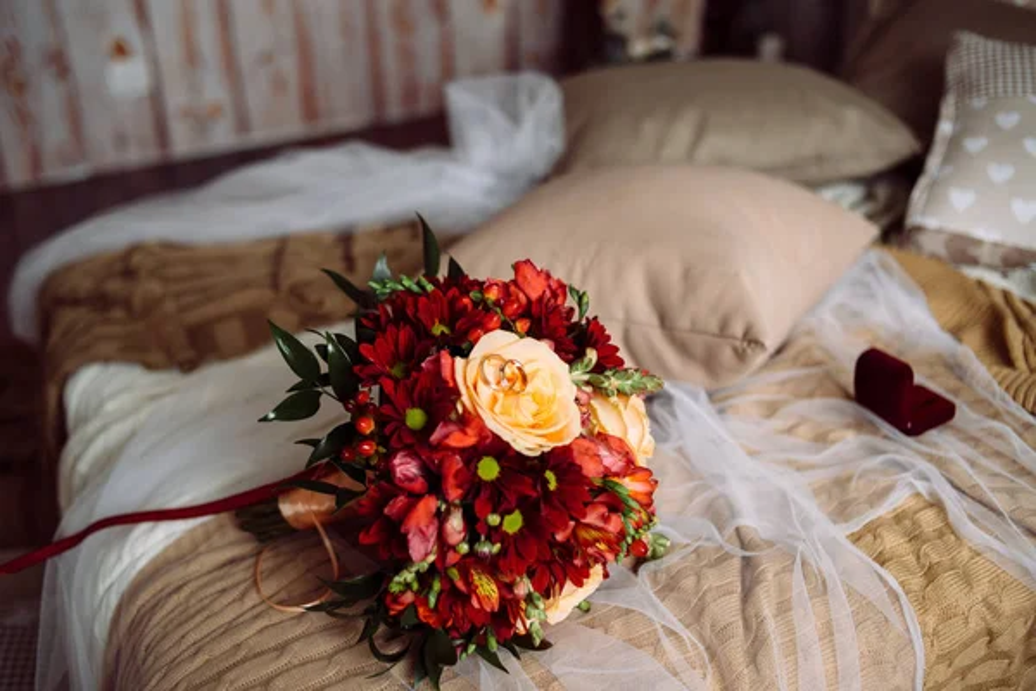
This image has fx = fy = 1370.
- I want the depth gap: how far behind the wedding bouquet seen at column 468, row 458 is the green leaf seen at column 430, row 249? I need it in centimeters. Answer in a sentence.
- It's 22.7 centimetres farther away.
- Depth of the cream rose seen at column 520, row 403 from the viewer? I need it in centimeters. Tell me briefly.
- Depth: 80.9 centimetres.
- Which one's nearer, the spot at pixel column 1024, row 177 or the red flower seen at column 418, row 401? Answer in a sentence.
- That's the red flower seen at column 418, row 401.
